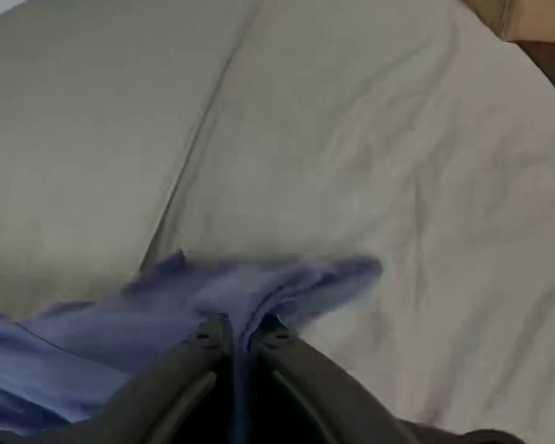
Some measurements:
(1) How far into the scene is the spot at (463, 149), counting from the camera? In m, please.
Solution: About 0.306 metres.
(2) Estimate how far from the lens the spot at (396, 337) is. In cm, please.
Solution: About 23.7 centimetres.
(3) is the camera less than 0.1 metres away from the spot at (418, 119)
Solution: No.
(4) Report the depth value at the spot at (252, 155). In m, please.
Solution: About 0.324 metres.
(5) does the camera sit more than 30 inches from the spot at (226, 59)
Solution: No.
